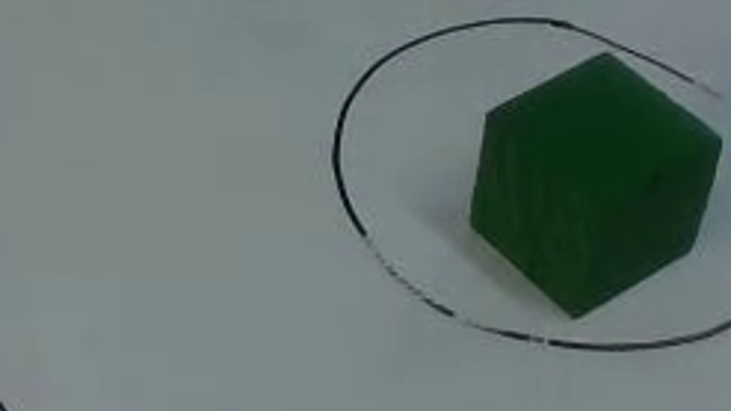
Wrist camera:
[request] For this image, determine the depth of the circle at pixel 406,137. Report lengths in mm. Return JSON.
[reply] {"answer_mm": 589}
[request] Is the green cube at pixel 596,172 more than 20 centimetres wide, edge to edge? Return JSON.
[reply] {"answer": false}
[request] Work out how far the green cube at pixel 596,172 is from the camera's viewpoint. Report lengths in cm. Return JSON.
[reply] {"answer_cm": 50.2}
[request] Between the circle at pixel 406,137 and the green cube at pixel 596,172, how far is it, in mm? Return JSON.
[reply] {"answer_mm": 97}
